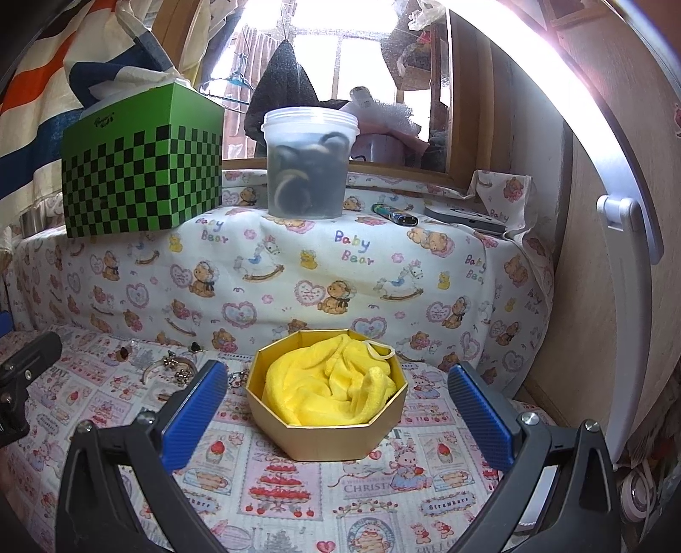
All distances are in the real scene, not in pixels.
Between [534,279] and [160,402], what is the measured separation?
16.16 inches

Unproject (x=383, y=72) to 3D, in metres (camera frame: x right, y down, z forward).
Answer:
(0.258, -1.254, 1.126)

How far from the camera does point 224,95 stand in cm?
62.5

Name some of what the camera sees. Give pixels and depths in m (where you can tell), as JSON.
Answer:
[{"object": "lighter", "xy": [394, 215], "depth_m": 0.248}, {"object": "wooden panel", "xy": [596, 255]}, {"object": "gold octagonal box", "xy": [327, 444], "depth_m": 0.145}, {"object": "yellow cloth", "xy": [332, 389], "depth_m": 0.195}, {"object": "lidded plastic tub", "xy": [310, 164], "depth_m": 0.211}]

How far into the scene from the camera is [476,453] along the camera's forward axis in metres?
0.158

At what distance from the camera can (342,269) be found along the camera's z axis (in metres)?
0.230

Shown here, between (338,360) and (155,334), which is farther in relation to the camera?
(155,334)

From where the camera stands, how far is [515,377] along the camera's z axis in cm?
28.0

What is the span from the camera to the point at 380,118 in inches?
13.74

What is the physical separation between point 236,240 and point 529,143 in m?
0.393

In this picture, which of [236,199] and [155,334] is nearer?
[155,334]

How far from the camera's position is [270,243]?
22.1cm

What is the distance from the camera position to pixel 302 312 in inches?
9.82

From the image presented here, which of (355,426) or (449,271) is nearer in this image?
(355,426)

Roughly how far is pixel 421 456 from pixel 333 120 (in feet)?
0.930

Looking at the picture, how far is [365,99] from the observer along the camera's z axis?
0.348m

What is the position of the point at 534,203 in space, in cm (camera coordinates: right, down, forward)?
(23.7, -10.2, 23.8)

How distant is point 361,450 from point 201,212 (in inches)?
10.58
